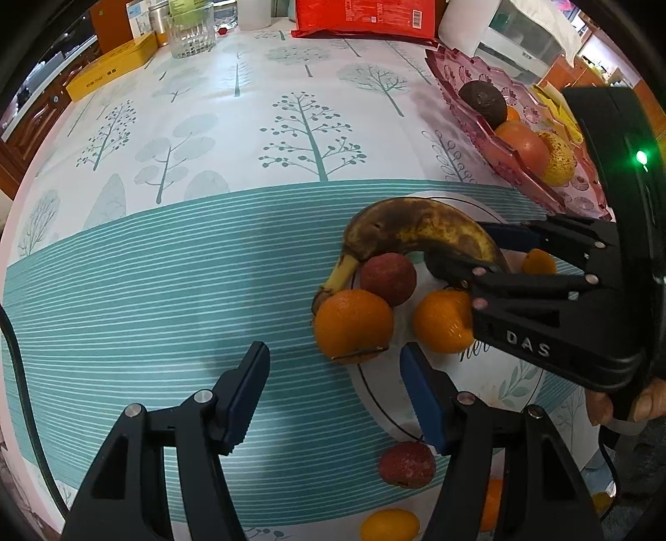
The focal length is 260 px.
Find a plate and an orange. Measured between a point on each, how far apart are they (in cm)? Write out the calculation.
Plate: at (499, 374), depth ≈ 15.4 cm
Orange: at (354, 322), depth ≈ 11.5 cm
Difference in the image plane ≈ 12.7 cm
Depth difference = 15.4 − 11.5 = 3.9 cm
Distance = √(difference in the image plane² + depth difference²) = √(12.7² + 3.9²) = 13.3 cm
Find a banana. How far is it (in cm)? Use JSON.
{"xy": [416, 224], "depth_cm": 14.5}
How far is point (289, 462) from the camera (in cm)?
12.2
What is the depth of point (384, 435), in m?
0.134
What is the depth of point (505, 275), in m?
0.105
